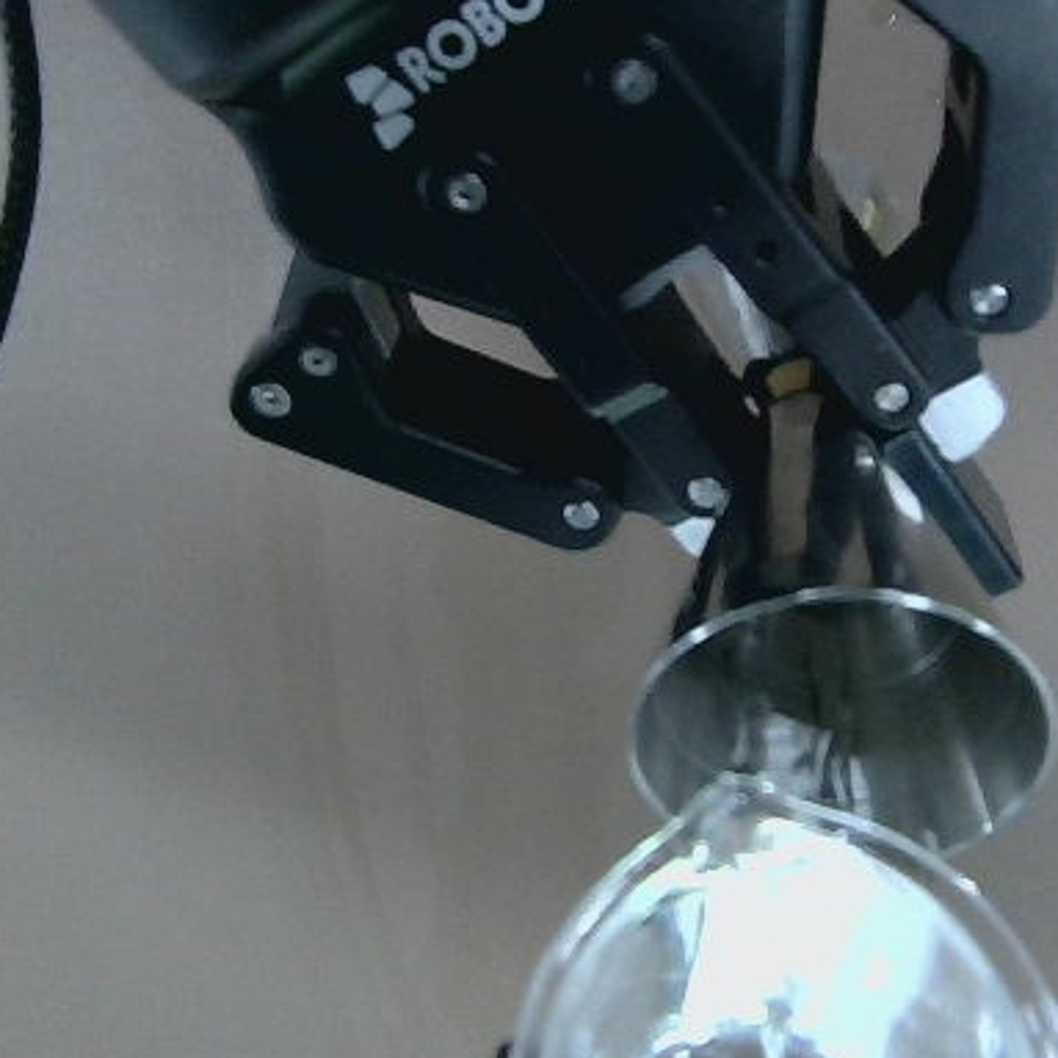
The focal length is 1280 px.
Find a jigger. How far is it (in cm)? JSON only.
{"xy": [849, 700], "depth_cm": 16.7}
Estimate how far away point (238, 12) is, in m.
0.135
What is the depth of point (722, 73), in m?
0.154
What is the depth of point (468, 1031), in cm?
57.6
